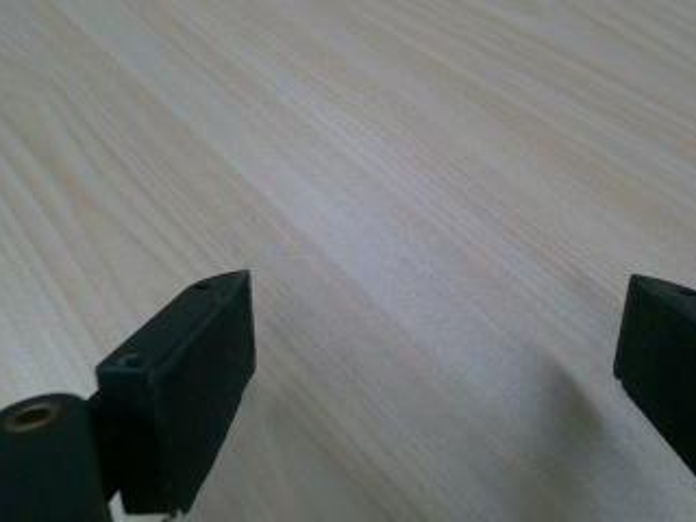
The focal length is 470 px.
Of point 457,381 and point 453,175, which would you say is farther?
point 453,175

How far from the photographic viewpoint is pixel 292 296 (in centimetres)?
12.4

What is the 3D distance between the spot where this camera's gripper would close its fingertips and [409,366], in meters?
0.02

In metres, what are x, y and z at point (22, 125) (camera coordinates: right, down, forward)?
(-0.102, -0.043, 0.158)

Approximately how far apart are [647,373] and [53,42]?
21.0cm

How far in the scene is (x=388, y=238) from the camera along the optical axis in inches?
5.18

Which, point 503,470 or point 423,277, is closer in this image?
point 503,470

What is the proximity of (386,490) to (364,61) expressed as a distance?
0.450ft

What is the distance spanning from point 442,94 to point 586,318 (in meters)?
0.09

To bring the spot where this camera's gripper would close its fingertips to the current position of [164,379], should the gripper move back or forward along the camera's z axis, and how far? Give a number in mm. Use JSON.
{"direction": "back", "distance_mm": 49}

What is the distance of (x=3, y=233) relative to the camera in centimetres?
13.8

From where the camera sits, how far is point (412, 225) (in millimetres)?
133

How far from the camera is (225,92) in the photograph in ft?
0.53

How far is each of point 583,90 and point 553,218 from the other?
2.29 inches

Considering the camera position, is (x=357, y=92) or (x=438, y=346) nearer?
(x=438, y=346)

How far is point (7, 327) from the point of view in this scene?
0.408ft

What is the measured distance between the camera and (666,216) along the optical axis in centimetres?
13.1

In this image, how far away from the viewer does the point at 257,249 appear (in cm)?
13.2

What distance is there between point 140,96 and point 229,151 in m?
0.04

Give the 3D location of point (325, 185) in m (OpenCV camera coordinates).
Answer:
(-0.006, -0.022, 0.141)

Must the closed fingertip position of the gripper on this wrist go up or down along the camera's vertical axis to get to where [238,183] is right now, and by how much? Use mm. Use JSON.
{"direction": "up", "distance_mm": 29}

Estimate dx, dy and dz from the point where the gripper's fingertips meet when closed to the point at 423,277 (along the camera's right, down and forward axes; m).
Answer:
(0.002, -0.002, 0.014)

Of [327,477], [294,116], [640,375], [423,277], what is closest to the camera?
[640,375]

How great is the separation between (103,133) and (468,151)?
115mm

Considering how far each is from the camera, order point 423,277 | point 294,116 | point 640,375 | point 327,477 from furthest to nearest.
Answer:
point 294,116
point 423,277
point 327,477
point 640,375

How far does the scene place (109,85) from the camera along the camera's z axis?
0.17 m

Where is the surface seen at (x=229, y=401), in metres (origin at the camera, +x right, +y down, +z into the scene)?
(-0.020, 0.024, 0.083)
